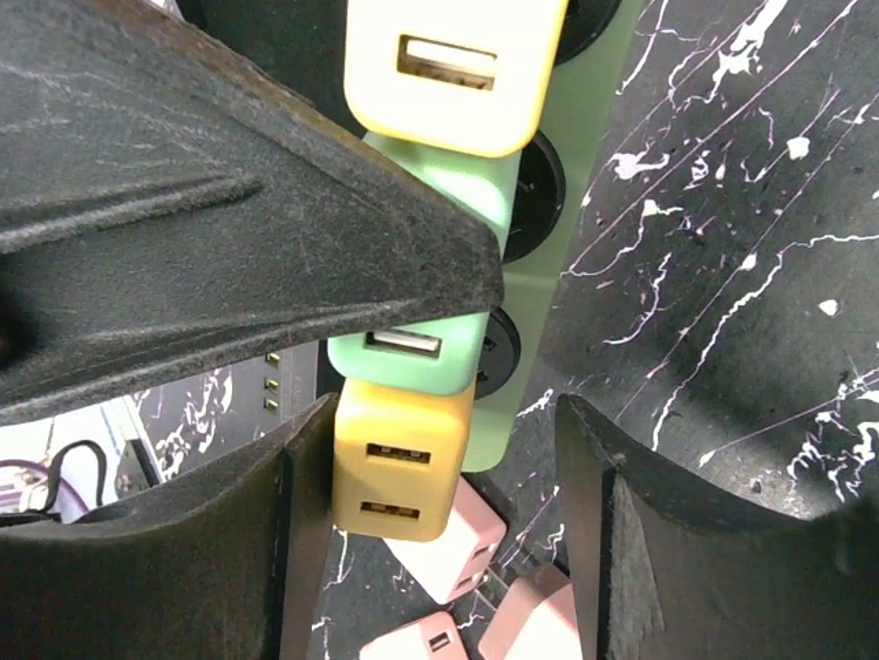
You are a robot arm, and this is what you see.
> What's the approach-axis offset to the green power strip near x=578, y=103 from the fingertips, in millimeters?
about 24 millimeters
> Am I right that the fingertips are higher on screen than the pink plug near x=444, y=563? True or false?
true
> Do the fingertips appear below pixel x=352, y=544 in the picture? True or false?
false
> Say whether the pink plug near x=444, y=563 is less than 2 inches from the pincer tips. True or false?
false
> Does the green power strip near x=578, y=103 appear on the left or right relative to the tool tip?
right
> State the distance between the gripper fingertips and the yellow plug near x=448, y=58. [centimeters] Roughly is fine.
about 9 centimeters
